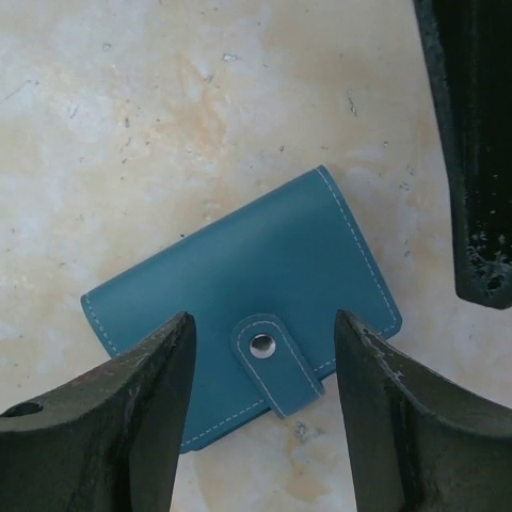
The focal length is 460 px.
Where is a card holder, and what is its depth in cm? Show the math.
Location: (274, 267)
Opposite edges: (200, 231), (297, 410)
Apparent size = √((297 − 200)² + (410 − 231)²) = 204 px
Physical size ≈ 7.8 cm
Distance = focal length × physical size ÷ apparent size = 460 × 7.8 ÷ 204 = 17.6 cm
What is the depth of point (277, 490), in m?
0.202
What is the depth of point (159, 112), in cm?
17.8
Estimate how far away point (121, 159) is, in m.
0.179
